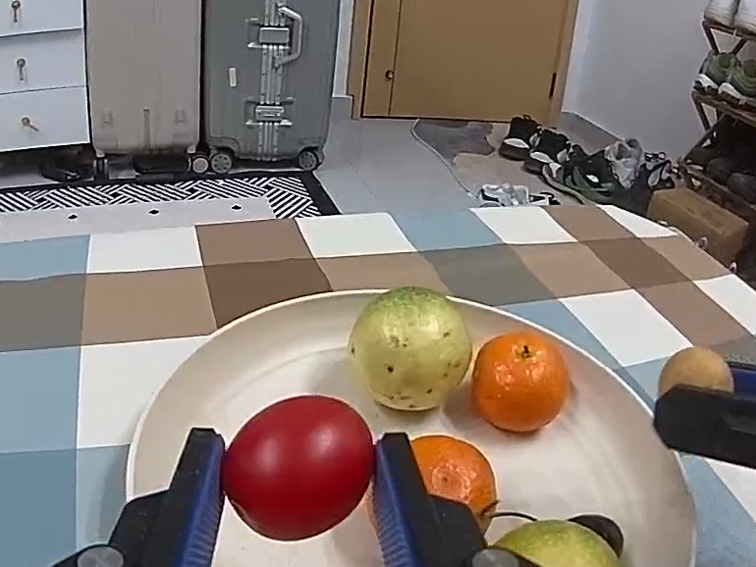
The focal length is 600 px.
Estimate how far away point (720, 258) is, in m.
1.167
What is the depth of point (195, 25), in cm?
138.8
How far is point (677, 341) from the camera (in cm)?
29.8
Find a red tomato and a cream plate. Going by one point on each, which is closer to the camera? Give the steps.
Red tomato: at (296, 471), depth ≈ 10.7 cm
Cream plate: at (601, 457), depth ≈ 21.7 cm
Depths: 10.7 < 21.7
Answer: red tomato
